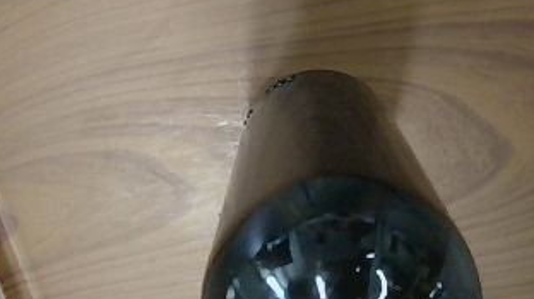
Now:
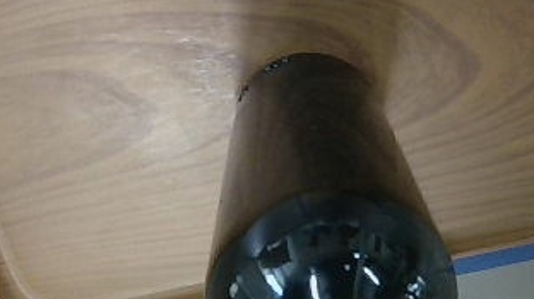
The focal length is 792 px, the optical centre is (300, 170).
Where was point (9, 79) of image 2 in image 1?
[56, 159]
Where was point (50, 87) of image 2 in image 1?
[94, 167]
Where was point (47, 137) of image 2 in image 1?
[90, 214]
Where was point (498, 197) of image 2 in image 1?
[532, 279]
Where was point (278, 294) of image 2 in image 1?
moved
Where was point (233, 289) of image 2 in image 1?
moved
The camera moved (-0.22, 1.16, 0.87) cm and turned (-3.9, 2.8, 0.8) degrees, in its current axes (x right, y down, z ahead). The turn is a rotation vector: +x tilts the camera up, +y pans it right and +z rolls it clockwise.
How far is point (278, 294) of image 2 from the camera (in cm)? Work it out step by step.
Match in image 1: it moved, so can't triangulate
Depth ≈ 19.7 cm
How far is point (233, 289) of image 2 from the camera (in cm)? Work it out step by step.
Match in image 1: it moved, so can't triangulate
Depth ≈ 20.5 cm
